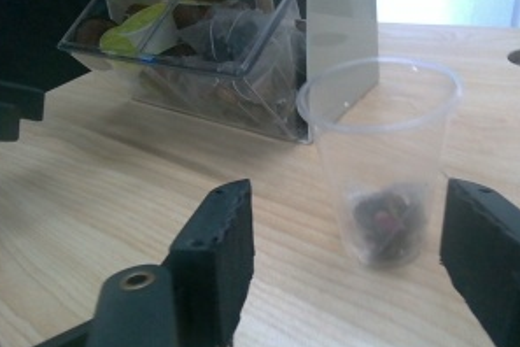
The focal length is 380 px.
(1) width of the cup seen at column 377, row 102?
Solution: around 0.057 m
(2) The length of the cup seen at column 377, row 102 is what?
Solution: around 0.101 m
